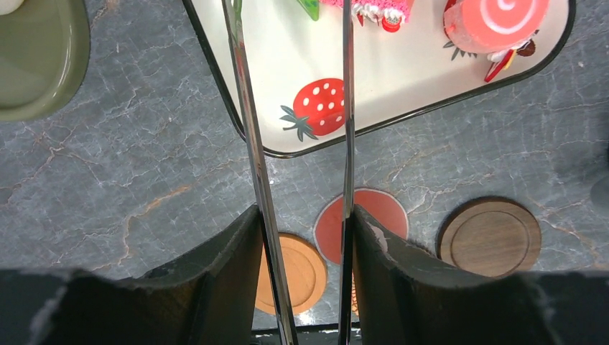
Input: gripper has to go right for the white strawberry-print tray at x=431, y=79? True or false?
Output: true
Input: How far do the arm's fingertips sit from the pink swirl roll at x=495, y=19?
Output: 18.3 centimetres
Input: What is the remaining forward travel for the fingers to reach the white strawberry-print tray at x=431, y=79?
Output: 13.5 centimetres
